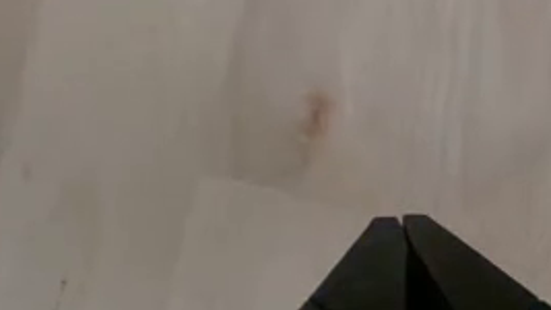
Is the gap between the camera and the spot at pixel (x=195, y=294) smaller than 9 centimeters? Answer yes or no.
no
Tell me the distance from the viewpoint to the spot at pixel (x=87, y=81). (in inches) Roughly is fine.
around 7 inches
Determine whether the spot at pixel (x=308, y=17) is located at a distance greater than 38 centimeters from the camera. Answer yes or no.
no
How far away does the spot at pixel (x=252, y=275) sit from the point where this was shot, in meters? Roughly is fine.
around 0.18 meters
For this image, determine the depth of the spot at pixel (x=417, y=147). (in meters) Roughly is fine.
around 0.18 meters
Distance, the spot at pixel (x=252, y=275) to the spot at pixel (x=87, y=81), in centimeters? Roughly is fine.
around 7 centimeters
